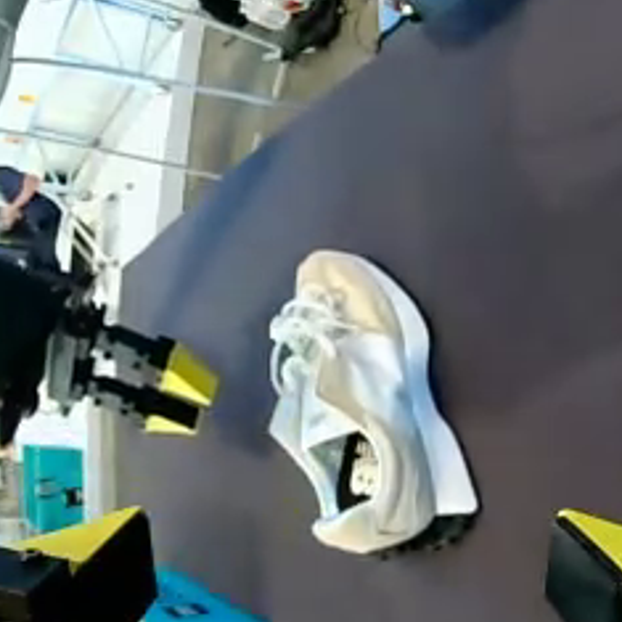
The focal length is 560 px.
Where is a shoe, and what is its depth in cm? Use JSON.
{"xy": [361, 422], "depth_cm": 40.2}
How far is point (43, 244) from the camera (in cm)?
335.0
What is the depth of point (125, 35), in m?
3.095
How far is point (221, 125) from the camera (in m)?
2.841
